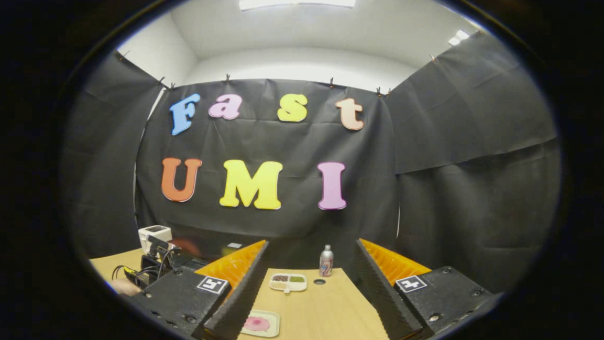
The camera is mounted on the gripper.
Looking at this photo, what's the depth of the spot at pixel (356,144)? About 95.3 cm.
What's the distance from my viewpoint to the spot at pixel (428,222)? About 61.3 cm.
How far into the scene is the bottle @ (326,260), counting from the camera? About 64.3 cm.
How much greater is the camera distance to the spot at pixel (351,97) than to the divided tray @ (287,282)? About 49.3 cm.
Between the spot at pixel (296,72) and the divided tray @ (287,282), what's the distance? About 171.0 cm.
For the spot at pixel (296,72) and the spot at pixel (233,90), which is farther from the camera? The spot at pixel (296,72).
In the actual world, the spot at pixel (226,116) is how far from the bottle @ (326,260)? About 105.4 cm.
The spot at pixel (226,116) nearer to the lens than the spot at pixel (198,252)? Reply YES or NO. NO.
